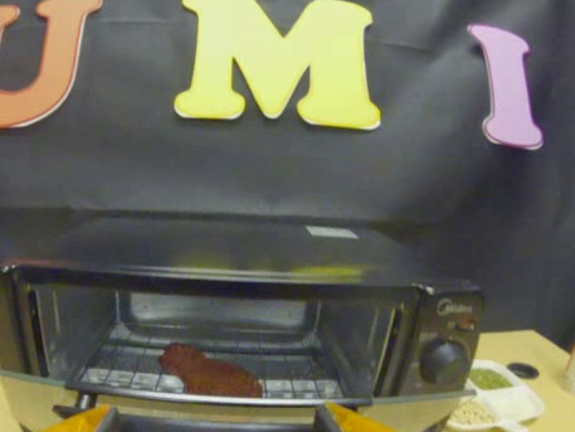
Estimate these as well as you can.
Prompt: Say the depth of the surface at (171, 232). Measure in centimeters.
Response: 36.4 cm.

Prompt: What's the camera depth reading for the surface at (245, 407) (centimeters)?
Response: 14.5 cm.

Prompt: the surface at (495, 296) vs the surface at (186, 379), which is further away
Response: The surface at (495, 296).

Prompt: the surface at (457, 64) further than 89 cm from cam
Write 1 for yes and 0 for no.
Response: 0

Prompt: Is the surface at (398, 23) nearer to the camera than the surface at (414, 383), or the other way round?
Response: The surface at (414, 383).

